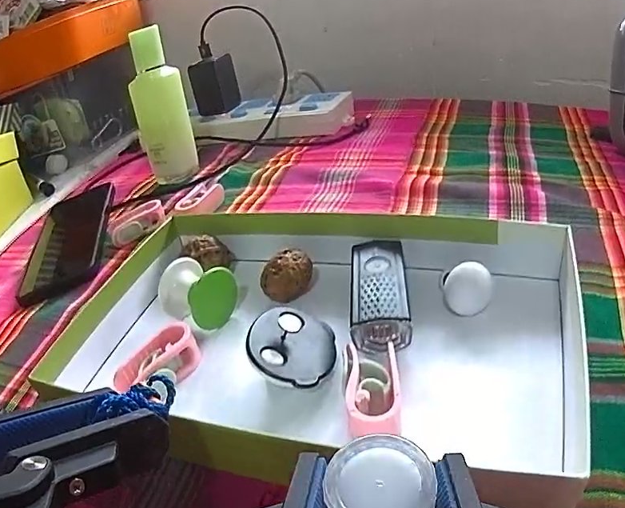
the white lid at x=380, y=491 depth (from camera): 104 mm
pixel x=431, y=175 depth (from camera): 372 mm
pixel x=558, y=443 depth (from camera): 162 mm
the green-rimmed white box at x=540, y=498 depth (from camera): 126 mm
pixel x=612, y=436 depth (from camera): 159 mm
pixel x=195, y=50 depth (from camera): 691 mm
